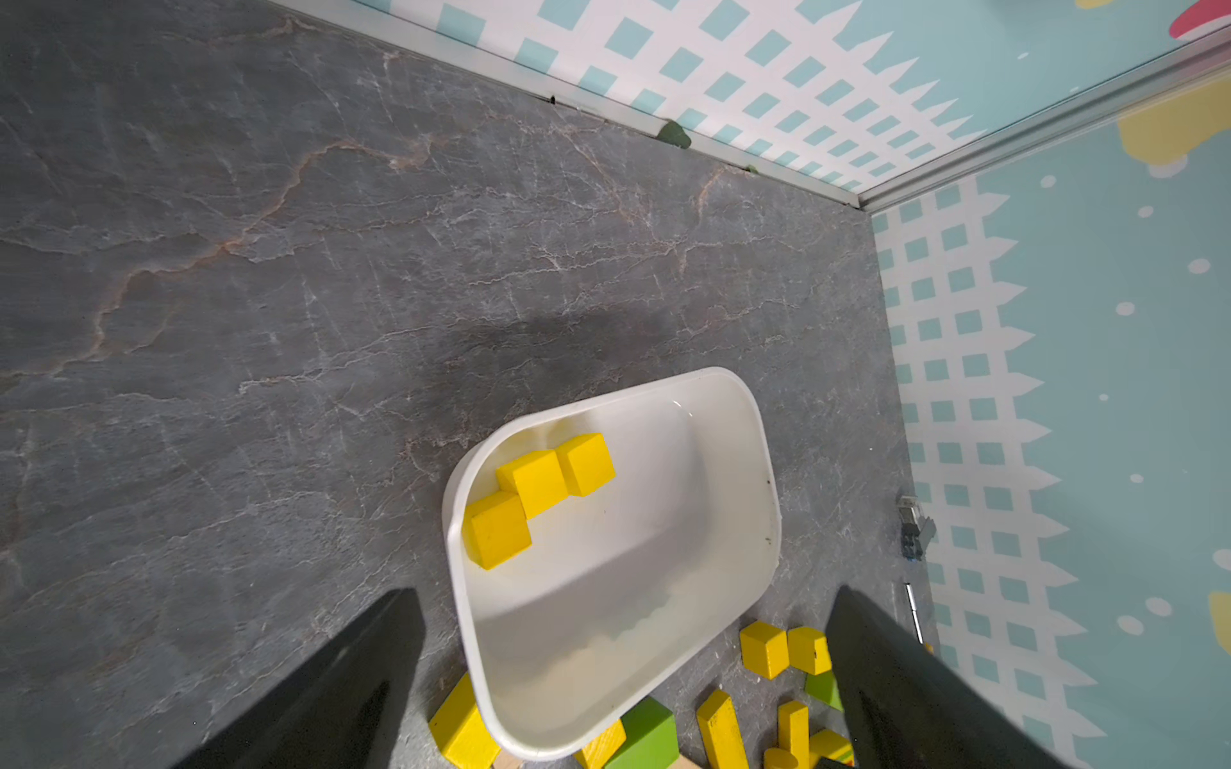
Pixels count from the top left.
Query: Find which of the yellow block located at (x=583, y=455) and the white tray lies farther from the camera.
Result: the white tray
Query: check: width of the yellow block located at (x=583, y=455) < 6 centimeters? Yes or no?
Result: yes
